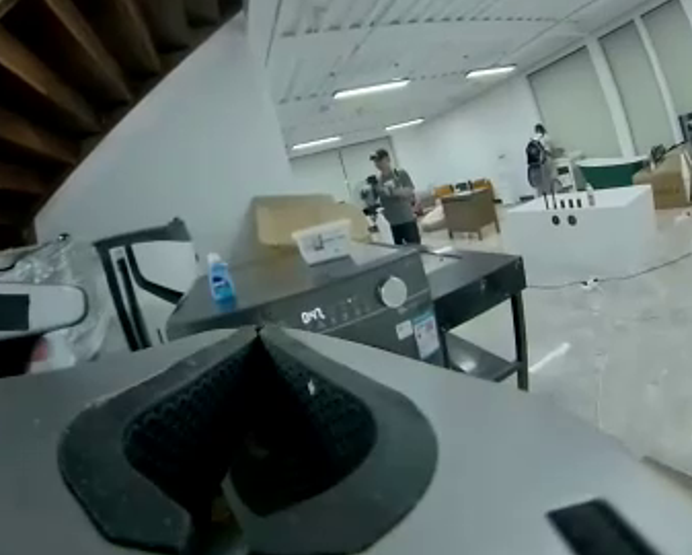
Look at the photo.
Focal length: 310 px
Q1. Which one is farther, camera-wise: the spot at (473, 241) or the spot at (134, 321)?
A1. the spot at (473, 241)

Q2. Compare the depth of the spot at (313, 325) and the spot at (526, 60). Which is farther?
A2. the spot at (526, 60)

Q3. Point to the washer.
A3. (348, 303)

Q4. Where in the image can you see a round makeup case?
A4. I don't see any round makeup case in this image.

